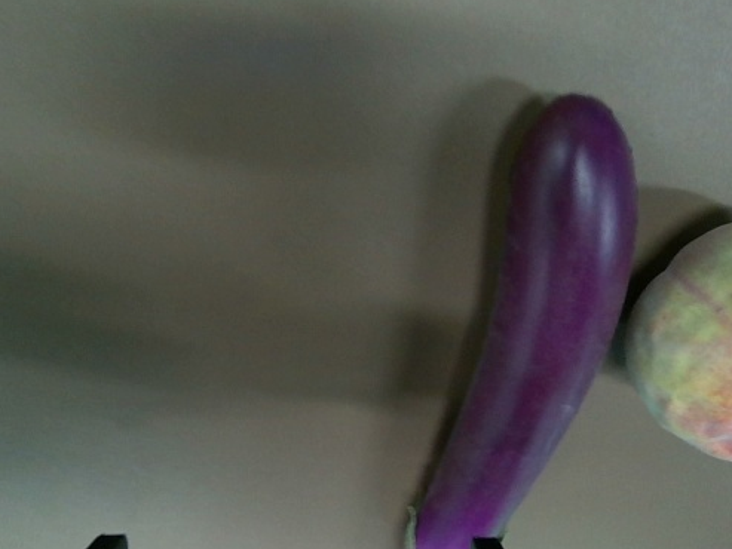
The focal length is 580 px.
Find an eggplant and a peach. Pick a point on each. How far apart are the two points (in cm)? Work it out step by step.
Eggplant: pixel (541, 339), depth ~ 18.9 cm
Peach: pixel (725, 339), depth ~ 17.2 cm
Gap in the image plane ~ 5.0 cm
Depth gap = 18.9 - 17.2 = 1.7 cm
Straight-line distance = sqrt(gap in the image plane**2 + depth gap**2) = sqrt(5.0**2 + 1.7**2) = 5.3 cm
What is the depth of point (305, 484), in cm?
25.5
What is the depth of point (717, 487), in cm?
30.2
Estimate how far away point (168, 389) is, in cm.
21.5
